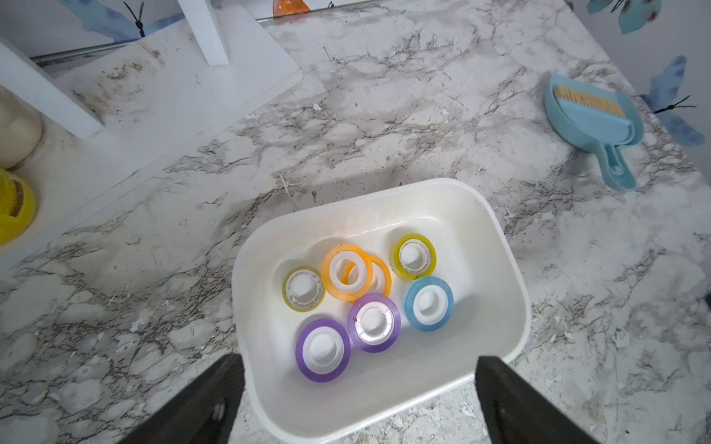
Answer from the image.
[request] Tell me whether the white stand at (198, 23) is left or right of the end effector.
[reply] Left!
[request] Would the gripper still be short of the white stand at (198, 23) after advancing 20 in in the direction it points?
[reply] Nope
